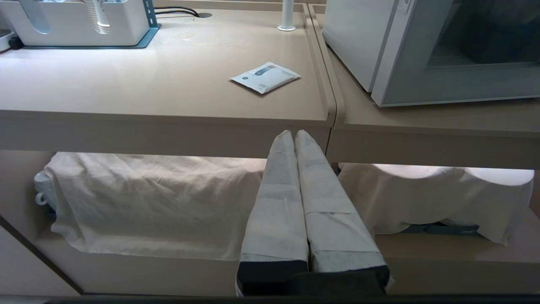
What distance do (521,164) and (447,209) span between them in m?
0.287

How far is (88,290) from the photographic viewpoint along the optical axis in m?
1.028

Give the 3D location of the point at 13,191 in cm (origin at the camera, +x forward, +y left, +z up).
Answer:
(75.4, 70.1, -10.2)

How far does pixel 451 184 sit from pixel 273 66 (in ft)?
1.917

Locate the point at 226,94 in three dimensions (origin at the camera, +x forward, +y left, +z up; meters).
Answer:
(0.537, 0.083, 0.118)

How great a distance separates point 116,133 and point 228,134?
21.0 cm

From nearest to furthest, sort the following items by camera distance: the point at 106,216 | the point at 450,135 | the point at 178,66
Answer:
the point at 450,135, the point at 178,66, the point at 106,216

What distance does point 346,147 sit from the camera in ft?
1.721

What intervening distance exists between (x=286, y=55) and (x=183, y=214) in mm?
532

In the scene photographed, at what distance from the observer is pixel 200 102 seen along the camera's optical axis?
0.514 metres

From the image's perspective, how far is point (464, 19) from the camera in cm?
56.4

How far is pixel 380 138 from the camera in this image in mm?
503

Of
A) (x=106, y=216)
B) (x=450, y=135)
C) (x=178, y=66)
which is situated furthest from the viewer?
(x=106, y=216)

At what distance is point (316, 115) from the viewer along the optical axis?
49.2 centimetres

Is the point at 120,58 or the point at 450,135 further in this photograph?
the point at 120,58

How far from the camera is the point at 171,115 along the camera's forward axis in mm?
481

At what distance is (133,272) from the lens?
0.921 meters

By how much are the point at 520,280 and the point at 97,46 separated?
145.5cm

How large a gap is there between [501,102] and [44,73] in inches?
37.51

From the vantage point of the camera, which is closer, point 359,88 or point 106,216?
point 359,88

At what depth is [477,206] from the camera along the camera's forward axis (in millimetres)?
770

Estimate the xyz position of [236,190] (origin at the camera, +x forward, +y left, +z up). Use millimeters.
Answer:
(775, 92, -100)

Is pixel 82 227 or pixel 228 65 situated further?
pixel 82 227
